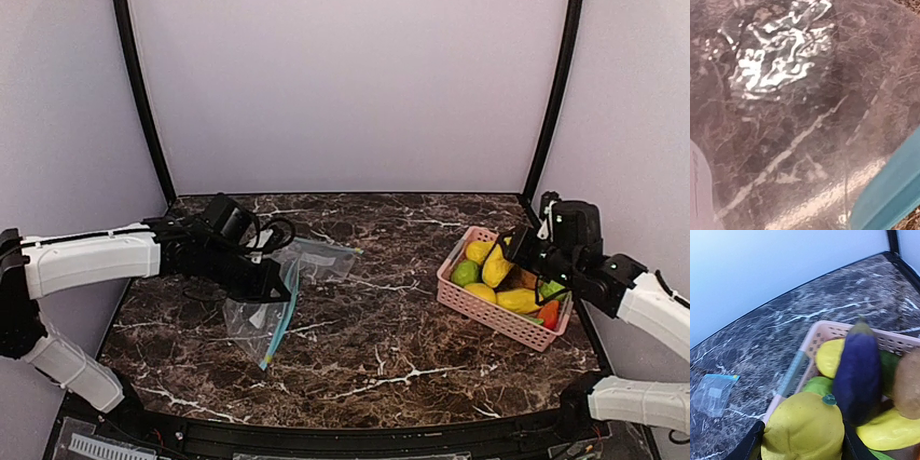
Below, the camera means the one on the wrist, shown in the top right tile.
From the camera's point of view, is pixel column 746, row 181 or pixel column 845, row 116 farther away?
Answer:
pixel column 845, row 116
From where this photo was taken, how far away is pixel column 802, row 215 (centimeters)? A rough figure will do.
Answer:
~22 cm
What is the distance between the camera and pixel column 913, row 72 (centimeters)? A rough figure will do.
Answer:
~26 cm
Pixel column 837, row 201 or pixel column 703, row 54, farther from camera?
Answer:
pixel column 837, row 201
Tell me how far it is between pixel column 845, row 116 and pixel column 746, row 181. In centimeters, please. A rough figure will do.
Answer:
~10 cm
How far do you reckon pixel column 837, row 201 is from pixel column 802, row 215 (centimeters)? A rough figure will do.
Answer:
~3 cm
